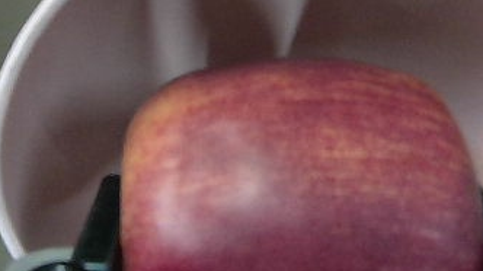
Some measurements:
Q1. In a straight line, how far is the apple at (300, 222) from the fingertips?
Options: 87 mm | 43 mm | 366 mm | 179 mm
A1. 43 mm

